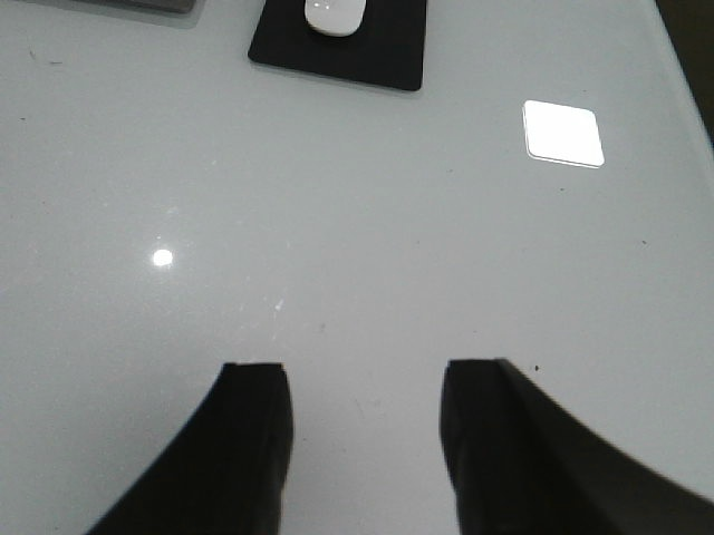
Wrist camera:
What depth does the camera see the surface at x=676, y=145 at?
About 52.6 centimetres from the camera.
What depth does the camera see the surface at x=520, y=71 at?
About 55.5 centimetres from the camera.
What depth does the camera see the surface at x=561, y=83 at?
About 55.4 centimetres from the camera.
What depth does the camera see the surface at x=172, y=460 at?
About 8.3 centimetres from the camera.
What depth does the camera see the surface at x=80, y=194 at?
About 40.5 centimetres from the camera.
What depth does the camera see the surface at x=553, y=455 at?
About 7.9 centimetres from the camera.
